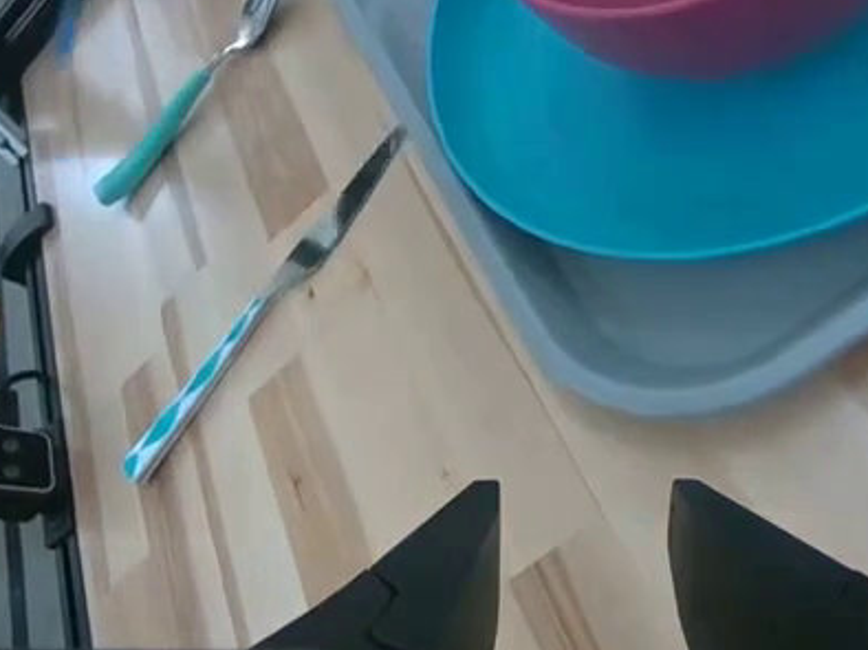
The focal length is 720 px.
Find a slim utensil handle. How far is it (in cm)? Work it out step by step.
Pixel: (133, 168)
Endpoints: (101, 203), (211, 79)
Apparent size = √((211 − 101)² + (203 − 79)²) = 166 px
True size ≈ 11.1 cm
Depth = focal length × true size ÷ apparent size = 720 × 11.1 ÷ 166 = 48.1 cm
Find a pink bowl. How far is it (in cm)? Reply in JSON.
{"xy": [697, 29], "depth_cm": 20.0}
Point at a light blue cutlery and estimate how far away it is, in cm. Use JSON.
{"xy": [316, 247], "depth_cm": 36.6}
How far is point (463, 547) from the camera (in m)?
0.080
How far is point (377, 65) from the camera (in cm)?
34.9
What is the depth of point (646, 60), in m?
0.223
